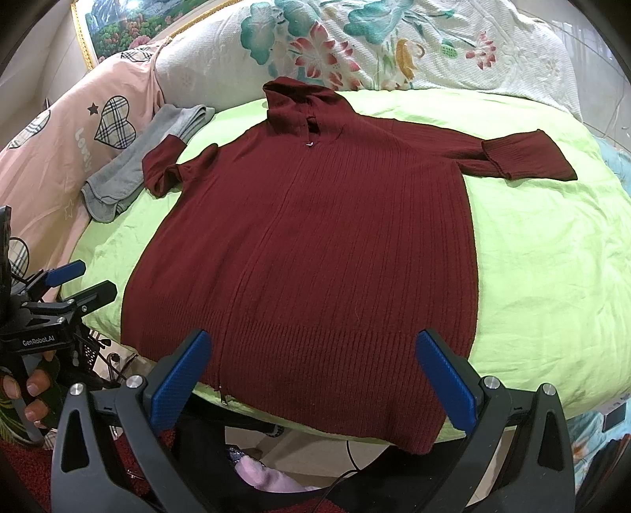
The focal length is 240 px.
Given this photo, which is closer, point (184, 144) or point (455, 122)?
point (455, 122)

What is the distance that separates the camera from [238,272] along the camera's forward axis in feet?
0.77

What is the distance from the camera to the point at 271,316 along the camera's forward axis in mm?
196

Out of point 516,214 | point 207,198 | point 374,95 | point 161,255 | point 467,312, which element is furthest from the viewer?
point 374,95

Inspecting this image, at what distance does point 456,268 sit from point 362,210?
12.3 cm

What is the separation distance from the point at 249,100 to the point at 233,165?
411 mm

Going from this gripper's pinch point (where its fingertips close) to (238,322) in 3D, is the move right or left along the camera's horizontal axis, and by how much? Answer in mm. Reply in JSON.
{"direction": "left", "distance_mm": 65}

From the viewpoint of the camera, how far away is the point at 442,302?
0.16m

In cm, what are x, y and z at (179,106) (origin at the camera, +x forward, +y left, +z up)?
(68.5, 50.9, 59.3)

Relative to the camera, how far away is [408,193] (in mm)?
259

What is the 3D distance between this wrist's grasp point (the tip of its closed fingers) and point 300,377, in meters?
0.06

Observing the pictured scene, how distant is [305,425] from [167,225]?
13.41 inches

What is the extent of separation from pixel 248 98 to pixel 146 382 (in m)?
0.83

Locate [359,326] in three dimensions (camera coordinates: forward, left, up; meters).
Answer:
(0.172, -0.034, -0.047)

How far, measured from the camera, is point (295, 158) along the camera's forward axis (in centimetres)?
38.0

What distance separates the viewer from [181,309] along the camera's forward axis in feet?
0.71

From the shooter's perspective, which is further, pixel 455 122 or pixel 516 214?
pixel 455 122

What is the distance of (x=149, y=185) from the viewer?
1.575ft

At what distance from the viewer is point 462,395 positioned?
6.1 cm

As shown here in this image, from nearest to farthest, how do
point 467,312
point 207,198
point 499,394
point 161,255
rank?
point 499,394 → point 467,312 → point 161,255 → point 207,198

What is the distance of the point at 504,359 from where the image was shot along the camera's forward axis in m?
0.13

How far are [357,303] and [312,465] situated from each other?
0.72 meters

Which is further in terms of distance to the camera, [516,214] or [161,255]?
[161,255]

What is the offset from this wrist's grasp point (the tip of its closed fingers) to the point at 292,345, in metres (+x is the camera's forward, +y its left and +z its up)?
(0.048, 0.017, -0.027)

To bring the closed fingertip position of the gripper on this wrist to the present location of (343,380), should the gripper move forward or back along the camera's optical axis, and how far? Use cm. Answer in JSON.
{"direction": "forward", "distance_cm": 2.4}

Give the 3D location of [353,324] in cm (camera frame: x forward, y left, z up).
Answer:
(17.4, -3.0, -4.7)

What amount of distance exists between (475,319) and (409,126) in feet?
1.23
